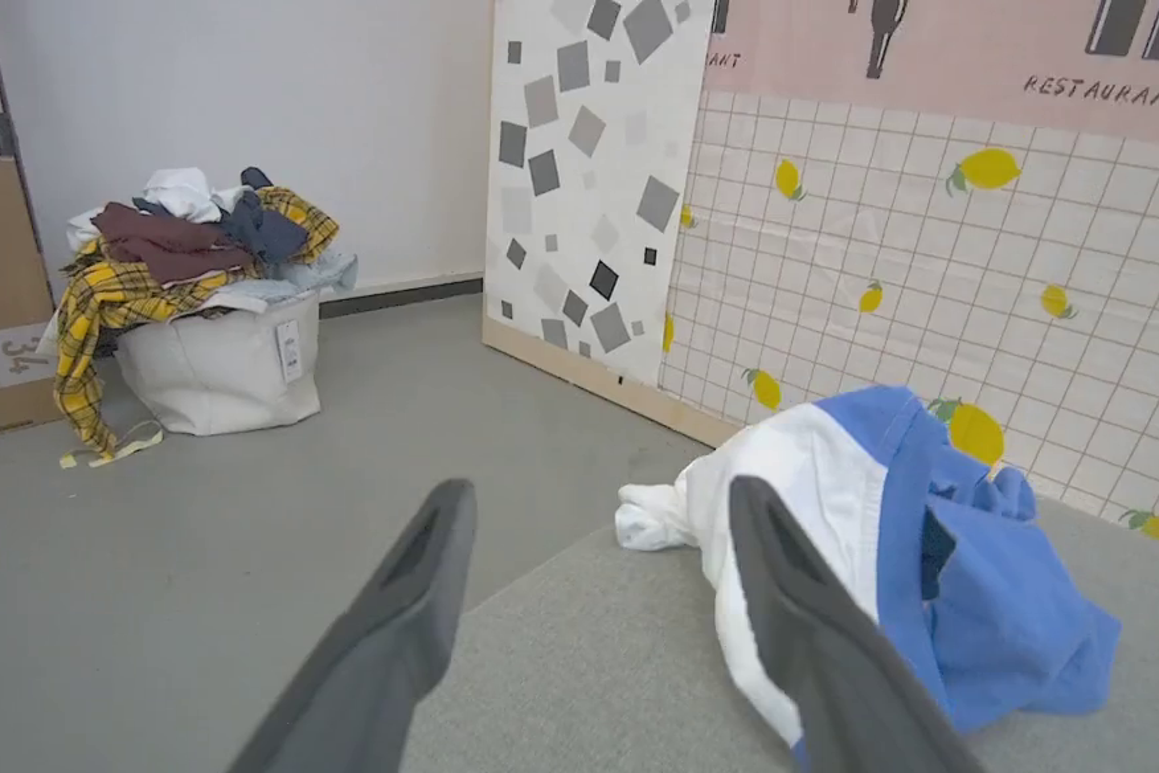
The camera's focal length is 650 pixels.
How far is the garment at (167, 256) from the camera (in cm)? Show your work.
Real size ≈ 10.7 cm
Opposite edges: (162, 282), (177, 217)
Apparent size = √((177 − 162)² + (282 − 217)²) = 67 px
Depth = focal length × real size ÷ apparent size = 650 × 10.7 ÷ 67 = 103.8 cm
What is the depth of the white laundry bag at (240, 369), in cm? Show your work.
Real size ≈ 34.8 cm
Opposite edges: (132, 390), (317, 355)
Apparent size = √((317 − 132)² + (390 − 355)²) = 188 px
Depth = focal length × real size ÷ apparent size = 650 × 34.8 ÷ 188 = 120.3 cm
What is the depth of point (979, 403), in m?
0.946
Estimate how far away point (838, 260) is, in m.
1.021
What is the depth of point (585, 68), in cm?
122.1
